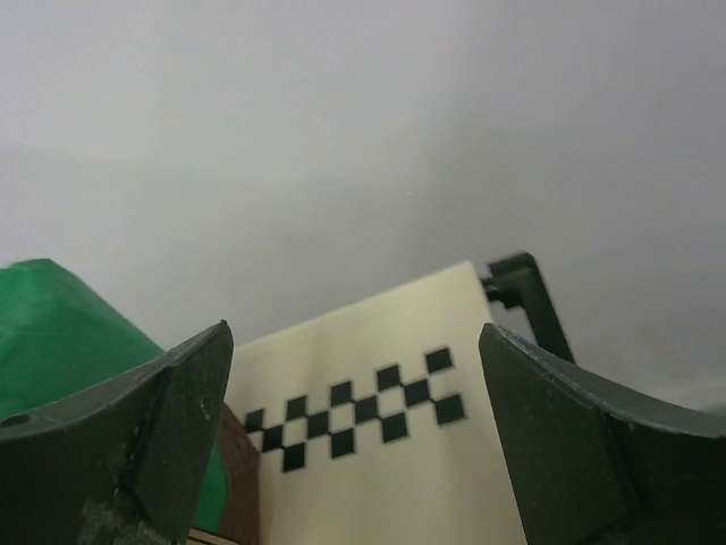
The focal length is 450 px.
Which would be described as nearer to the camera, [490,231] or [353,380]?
[353,380]

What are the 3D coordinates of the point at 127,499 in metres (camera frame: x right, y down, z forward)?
(-0.045, 0.043, 0.084)

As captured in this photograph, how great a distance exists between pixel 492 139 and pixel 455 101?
43mm

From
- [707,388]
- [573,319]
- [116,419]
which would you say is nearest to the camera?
[116,419]

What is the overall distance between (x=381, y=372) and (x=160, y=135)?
0.28m

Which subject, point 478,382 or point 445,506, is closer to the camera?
point 445,506

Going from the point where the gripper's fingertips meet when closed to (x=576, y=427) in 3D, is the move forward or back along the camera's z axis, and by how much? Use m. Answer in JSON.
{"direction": "back", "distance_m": 0.064}

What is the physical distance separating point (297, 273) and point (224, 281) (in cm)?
8.1

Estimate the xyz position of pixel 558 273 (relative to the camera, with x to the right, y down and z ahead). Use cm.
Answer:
(19.0, 0.0, 42.4)

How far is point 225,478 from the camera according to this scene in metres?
0.17

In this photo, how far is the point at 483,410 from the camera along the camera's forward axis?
0.551 ft

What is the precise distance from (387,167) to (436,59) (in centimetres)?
8.9

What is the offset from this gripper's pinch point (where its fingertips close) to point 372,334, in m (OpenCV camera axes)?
(0.008, 0.010, 0.073)

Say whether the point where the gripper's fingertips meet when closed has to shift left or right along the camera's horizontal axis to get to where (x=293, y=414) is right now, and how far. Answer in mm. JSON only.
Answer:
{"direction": "left", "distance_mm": 30}

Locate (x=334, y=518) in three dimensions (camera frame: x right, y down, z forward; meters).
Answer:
(-0.010, 0.092, 0.166)

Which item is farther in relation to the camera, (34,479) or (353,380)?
(353,380)

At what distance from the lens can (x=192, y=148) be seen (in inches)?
14.23

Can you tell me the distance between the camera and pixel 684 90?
0.31 m

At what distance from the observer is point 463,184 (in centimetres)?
36.7

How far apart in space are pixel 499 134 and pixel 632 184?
12.1 centimetres

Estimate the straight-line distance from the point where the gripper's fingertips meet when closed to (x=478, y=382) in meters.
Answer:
0.06

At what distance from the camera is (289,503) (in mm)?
180

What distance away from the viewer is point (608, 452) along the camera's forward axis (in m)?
0.07

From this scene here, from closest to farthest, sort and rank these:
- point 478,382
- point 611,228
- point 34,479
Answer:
point 34,479
point 478,382
point 611,228

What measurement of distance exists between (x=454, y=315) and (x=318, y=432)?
8.1 cm

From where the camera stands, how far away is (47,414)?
0.08 meters

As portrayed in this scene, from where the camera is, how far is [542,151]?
34.3 cm
